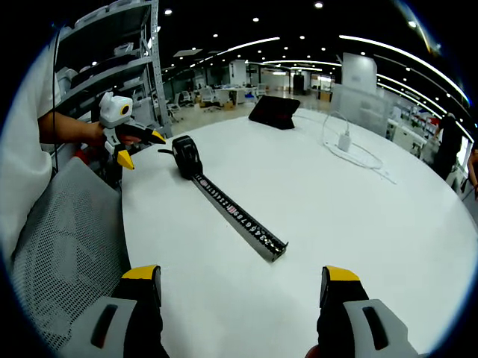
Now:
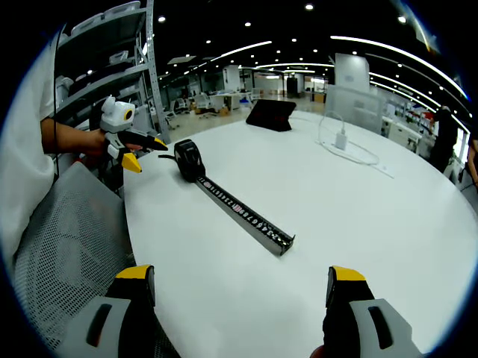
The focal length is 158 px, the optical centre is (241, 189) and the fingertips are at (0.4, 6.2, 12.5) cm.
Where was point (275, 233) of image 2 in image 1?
[269, 239]
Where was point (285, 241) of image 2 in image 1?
[278, 247]
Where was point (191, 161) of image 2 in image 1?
[188, 158]
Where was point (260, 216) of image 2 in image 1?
[254, 219]
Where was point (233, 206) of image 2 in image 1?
[227, 207]
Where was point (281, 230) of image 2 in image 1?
[274, 235]
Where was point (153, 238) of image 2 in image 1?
[147, 236]
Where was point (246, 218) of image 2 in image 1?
[239, 220]
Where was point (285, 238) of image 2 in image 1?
[278, 244]
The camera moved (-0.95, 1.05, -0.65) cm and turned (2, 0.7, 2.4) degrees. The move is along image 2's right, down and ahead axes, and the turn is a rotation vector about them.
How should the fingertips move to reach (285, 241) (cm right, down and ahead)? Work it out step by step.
Match in image 1: (278, 247)
Lens distortion: small
Without the rotation = (278, 247) rotated by (-2, -0.7, -2.4) degrees = (279, 252)
Parallax in y = 252 - 241 = 11 px
Pixels from centre = 252 - 189 = 63 px
Depth = (focal length × move down - pixels from centre × move ahead) / parallax = (158 × 1.05 - 63 × (-0.65)) / 11 = (165.9 - (-40.95)) / 11 = 206.85 / 11 = 18.8 cm
Right of the camera ≈ 5.6 cm
Down from the camera ≈ 6.5 cm
Offset = (right, down, depth) - fingertips = (5.6, 6.5, 18.8) - (0.4, 6.2, 12.5) = (5.2, 0.3, 6.3) cm
Would closing now pinch that exact spot? no
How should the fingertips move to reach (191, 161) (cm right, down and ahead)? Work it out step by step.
Match in image 1: (188, 158)
Lens distortion: small
Without the rotation = (188, 158) rotated by (-2, -0.7, -2.4) degrees = (185, 166)
Parallax in x = 185 - 191 = -6 px, too small to triangulate
Depth ≈ 31.5 cm
Right of the camera ≈ -10.4 cm
Down from the camera ≈ -6.0 cm
Offset = (right, down, depth) - fingertips = (-10.4, -6.0, 31.5) - (0.4, 6.2, 12.5) = (-10.8, -12.2, 19.0) cm
Would closing now pinch that exact spot? no
